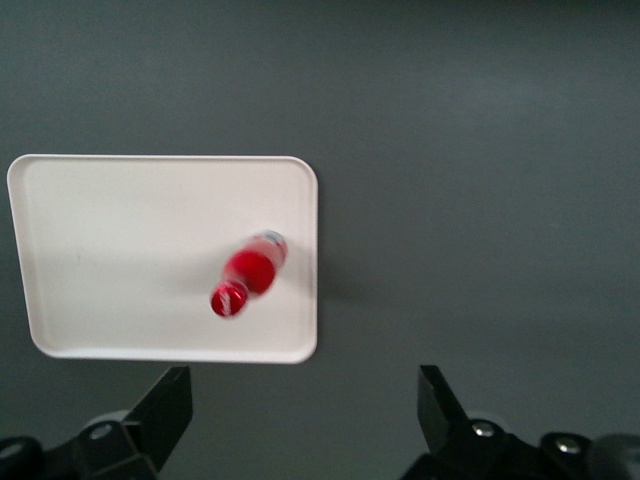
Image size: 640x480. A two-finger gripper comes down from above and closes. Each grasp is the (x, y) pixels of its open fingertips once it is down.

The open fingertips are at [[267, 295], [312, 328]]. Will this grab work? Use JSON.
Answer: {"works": false, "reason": "misses"}

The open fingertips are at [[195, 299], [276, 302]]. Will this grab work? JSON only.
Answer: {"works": true}

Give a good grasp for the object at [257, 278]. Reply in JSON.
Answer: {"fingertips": [[216, 267], [263, 300]]}

